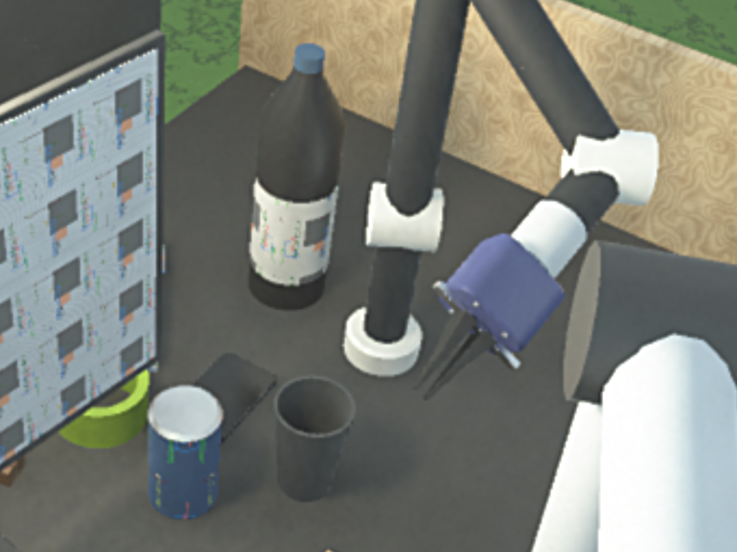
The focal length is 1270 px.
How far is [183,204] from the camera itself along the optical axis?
153.6 centimetres

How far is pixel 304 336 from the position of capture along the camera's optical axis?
1393mm

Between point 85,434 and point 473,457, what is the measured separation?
1.277 ft

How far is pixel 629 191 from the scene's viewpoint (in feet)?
3.524

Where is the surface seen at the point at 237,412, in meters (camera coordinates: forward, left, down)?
(1.289, 0.134, 0.139)

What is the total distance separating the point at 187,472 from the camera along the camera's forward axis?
114.1cm

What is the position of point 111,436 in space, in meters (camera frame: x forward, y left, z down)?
(1.235, 0.252, 0.157)

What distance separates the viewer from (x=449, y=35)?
1105 millimetres

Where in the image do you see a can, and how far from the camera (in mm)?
(183,451), 1120 mm

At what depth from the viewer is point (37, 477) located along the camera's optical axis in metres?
1.208

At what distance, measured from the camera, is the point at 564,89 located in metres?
1.060

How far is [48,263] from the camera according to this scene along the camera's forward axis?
941mm

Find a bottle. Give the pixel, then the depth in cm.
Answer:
(295, 187), 130.3 cm
